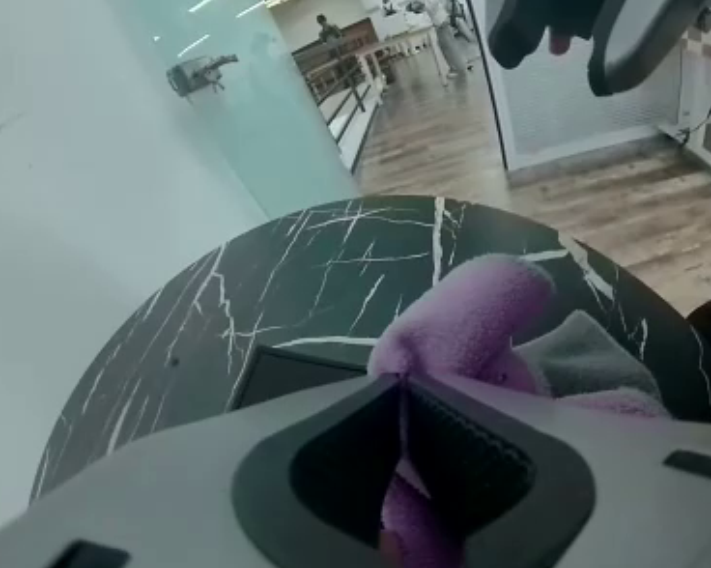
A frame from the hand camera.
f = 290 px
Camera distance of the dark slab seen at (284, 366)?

128 mm.

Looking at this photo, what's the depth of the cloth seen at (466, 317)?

126 mm.

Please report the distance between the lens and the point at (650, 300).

138 mm.

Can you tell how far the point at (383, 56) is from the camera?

3174 mm.

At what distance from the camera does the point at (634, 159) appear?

984 mm.

